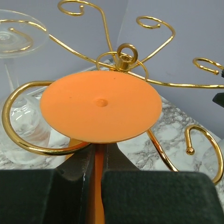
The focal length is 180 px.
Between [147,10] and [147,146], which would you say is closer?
[147,146]

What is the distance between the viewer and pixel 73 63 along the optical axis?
25.79 inches

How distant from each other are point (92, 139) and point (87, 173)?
0.066 ft

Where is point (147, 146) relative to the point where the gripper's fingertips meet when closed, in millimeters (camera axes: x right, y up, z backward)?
(110, -81, -384)

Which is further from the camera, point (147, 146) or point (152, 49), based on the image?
point (152, 49)

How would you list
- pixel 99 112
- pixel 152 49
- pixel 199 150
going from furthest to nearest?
pixel 152 49, pixel 199 150, pixel 99 112

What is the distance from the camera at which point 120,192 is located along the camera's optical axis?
0.102 ft

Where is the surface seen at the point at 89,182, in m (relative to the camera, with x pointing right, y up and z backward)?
(-0.009, -0.028, -0.071)

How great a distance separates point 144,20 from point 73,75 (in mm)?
629

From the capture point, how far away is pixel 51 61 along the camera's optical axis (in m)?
0.572

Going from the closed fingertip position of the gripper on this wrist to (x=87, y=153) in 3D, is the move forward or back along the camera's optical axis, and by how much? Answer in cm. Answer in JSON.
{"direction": "back", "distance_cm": 5.0}

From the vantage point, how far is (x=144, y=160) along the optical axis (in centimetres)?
49.9

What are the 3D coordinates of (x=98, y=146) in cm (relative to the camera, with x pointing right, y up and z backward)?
(-0.9, -2.2, -11.5)

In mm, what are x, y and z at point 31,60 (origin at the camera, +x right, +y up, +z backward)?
(-226, 144, -514)

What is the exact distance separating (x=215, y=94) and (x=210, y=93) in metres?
0.013

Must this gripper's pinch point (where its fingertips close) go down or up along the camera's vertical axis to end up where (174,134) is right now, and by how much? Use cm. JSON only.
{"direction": "down", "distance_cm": 5.3}

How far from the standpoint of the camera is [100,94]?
0.119 metres

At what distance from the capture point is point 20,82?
1.749ft

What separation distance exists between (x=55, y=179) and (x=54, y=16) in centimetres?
53.1

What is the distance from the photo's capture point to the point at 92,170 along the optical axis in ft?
0.271

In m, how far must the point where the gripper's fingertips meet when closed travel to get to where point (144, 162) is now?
0.377

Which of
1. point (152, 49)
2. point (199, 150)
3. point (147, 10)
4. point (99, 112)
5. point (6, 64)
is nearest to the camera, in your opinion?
point (99, 112)

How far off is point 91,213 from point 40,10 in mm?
487

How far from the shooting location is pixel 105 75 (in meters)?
0.136

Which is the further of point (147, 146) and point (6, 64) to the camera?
point (147, 146)

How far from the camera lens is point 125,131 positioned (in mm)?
94
